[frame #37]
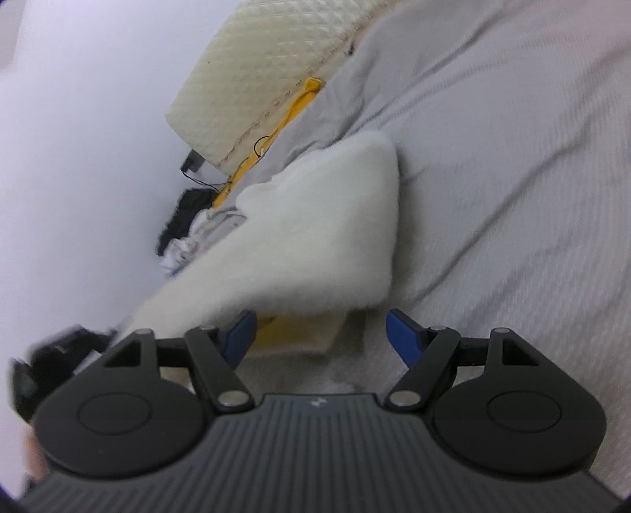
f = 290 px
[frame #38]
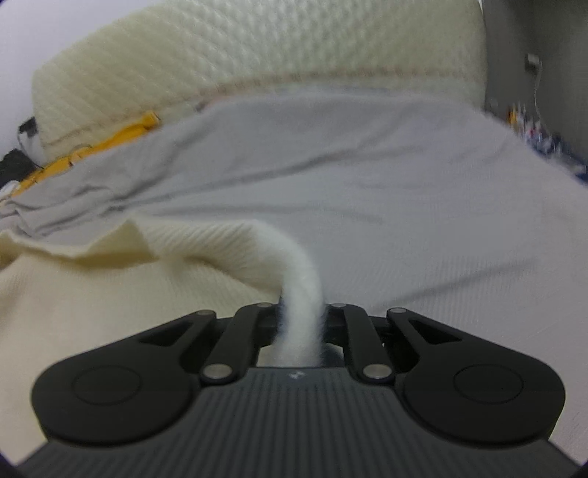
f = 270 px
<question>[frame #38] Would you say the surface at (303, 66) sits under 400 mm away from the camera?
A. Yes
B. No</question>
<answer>B</answer>
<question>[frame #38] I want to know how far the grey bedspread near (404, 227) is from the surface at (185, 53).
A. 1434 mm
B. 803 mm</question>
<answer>B</answer>
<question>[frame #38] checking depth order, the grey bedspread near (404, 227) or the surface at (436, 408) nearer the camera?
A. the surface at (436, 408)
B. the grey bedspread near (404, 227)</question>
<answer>A</answer>
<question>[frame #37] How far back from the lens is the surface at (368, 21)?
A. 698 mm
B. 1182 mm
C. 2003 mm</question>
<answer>A</answer>
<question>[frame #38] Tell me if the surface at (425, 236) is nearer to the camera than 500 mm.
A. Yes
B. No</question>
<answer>A</answer>
